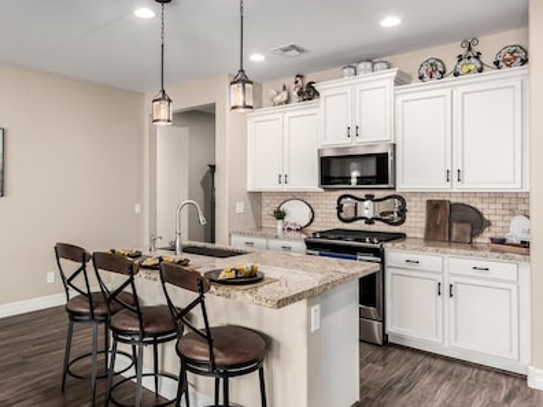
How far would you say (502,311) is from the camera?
11.4 ft

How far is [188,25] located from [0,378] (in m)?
3.08

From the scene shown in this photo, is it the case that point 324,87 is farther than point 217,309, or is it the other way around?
point 324,87

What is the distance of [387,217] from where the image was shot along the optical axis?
15.1ft

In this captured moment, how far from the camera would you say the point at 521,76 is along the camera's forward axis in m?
3.57

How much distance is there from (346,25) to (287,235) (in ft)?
7.45

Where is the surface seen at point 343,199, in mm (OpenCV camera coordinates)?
(779, -51, 4905)

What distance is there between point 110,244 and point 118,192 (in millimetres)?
694

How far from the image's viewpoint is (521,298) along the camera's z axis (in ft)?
11.2

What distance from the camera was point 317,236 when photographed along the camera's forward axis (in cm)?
437

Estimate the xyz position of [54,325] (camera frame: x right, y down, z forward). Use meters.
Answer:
(-2.23, 1.25, 4.26)

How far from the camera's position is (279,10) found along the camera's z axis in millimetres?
3238

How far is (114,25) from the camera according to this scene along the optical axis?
3.41 m

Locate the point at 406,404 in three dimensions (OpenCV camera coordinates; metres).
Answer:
(0.86, 1.30, 2.94)

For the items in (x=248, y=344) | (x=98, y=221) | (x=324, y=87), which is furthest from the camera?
(x=98, y=221)

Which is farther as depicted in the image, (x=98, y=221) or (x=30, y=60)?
(x=98, y=221)

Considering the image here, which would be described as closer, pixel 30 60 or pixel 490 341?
pixel 490 341

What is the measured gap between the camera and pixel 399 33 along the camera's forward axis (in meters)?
3.82

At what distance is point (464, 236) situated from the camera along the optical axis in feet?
13.4

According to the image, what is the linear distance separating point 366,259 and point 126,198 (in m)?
3.32

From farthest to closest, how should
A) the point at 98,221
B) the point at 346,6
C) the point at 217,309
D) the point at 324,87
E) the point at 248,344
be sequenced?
the point at 98,221, the point at 324,87, the point at 346,6, the point at 217,309, the point at 248,344

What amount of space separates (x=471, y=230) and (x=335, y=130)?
156 cm

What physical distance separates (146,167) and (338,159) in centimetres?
279
